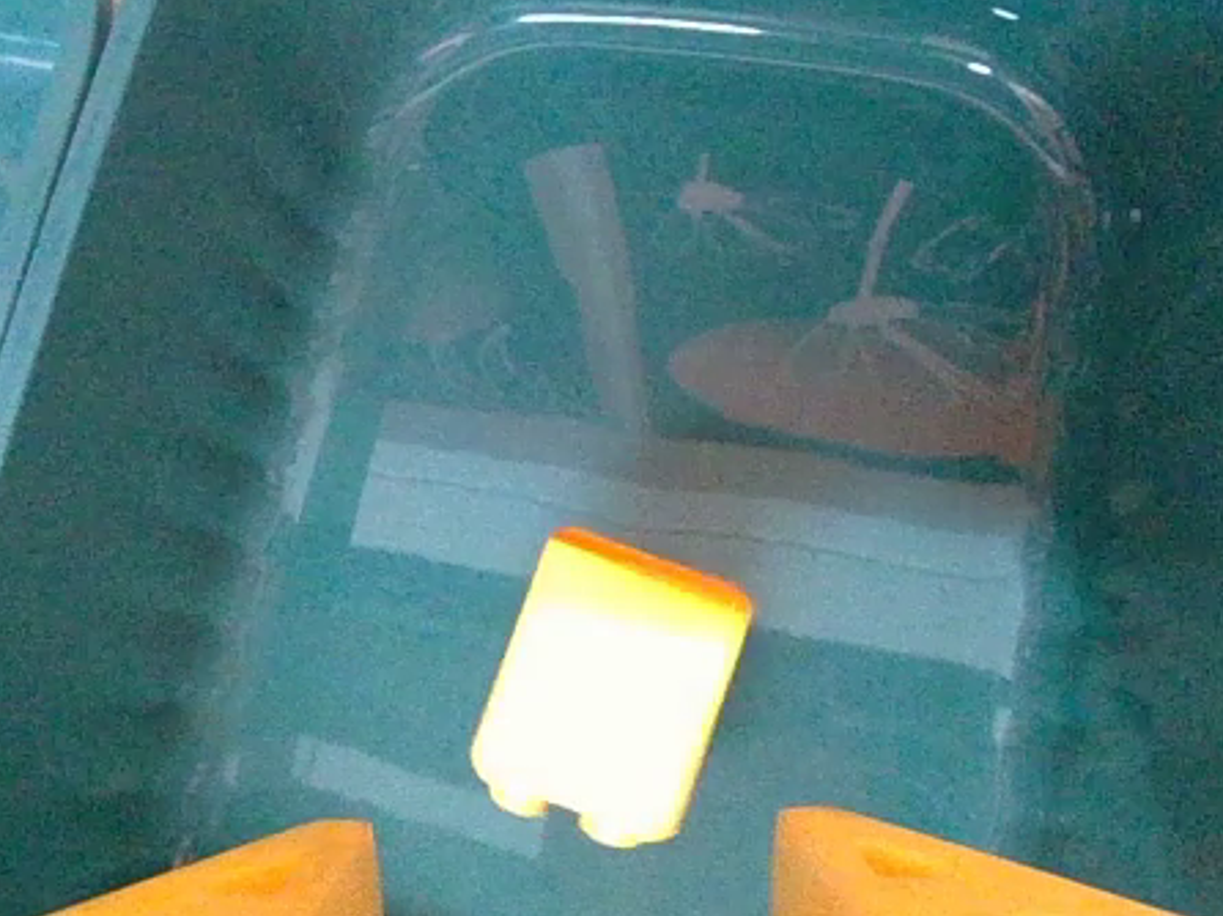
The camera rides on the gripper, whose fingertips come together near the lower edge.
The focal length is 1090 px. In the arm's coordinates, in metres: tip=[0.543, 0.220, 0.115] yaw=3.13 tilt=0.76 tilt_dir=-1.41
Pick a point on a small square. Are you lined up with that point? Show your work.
Small square: at (612, 681)
Spot straight below the gripper: (647, 833)
Offset right in the image ≈ -0.004 m
Offset up in the image ≈ 0.022 m
Image right, in the arm's axes = (cos(yaw), sin(yaw)) = (cos(3.13), sin(3.13)) = (-1.000, 0.012)
Image up, in the arm's axes = (-sin(yaw), cos(yaw)) = (-0.012, -1.000)
Move = offset right × image right + offset up × image up = -0.004 × (-1.000, 0.012) + 0.022 × (-0.012, -1.000) = (0.004, -0.022) m
New position = tip + move = (0.543, 0.220) + (0.004, -0.022) = (0.547, 0.198) m
Distance to move = √(0.004² + (-0.022)²) = 0.022 m
Lined up (within 0.02 m)? 0.022 ≥ 0.02, so no
